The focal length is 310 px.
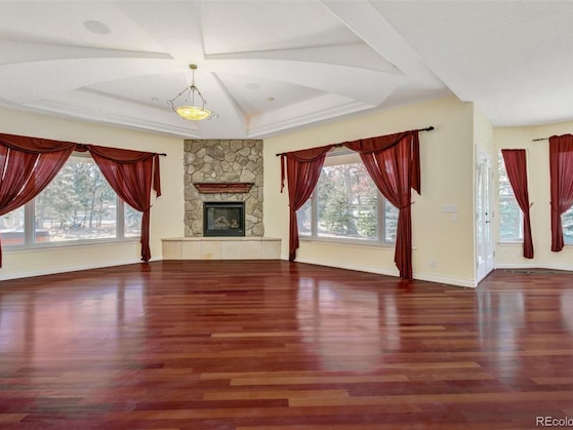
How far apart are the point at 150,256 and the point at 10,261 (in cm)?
220

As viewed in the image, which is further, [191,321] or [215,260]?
[215,260]

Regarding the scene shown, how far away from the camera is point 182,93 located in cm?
494

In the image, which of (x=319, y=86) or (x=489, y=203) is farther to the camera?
(x=489, y=203)

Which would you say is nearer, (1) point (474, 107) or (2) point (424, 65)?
(2) point (424, 65)

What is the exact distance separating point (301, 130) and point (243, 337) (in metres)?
4.61

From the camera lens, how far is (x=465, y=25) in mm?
2519

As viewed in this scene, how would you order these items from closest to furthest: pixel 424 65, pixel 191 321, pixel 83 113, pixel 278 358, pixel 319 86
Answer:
pixel 278 358, pixel 191 321, pixel 424 65, pixel 319 86, pixel 83 113

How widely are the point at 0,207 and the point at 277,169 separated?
4796 millimetres

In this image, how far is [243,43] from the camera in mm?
3423

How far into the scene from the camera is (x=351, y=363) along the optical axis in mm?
2194

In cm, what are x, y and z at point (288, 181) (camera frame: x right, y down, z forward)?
(3, -71, 642)

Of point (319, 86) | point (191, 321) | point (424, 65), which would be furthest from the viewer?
point (319, 86)

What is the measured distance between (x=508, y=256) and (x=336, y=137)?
388 centimetres

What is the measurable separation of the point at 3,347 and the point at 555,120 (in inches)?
311

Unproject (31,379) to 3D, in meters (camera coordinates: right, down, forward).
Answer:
(-1.66, 1.07, 1.92)

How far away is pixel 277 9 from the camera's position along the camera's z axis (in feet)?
9.45

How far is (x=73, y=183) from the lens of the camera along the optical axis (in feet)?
18.1

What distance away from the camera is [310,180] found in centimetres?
611

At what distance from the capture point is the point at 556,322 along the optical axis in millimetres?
3050

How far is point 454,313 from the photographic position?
3.27 meters

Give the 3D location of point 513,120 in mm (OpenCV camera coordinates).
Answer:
(3818, -1594, 5334)

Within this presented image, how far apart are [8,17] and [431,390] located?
15.8 feet
